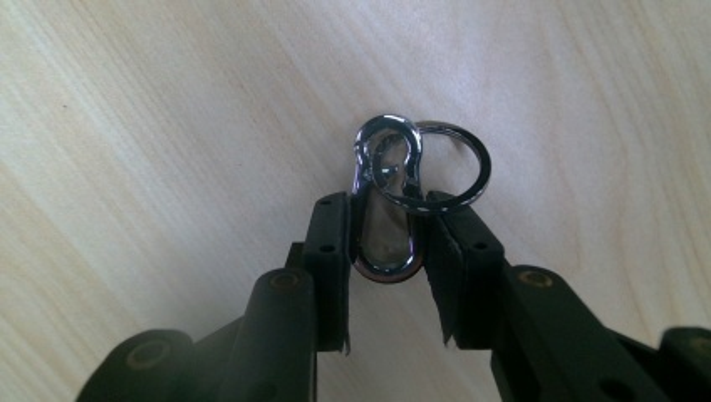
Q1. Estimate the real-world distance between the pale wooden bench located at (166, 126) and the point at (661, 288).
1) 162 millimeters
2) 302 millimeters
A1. 1) 162 millimeters

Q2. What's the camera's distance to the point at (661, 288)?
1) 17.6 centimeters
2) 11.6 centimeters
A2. 2) 11.6 centimeters

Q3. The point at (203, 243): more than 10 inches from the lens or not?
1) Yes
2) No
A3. 2) No

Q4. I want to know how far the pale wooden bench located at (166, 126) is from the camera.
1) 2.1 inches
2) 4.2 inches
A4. 2) 4.2 inches

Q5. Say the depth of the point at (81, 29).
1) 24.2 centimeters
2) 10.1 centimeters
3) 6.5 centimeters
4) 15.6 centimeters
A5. 2) 10.1 centimeters

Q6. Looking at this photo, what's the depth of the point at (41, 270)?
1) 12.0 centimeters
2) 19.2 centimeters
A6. 1) 12.0 centimeters

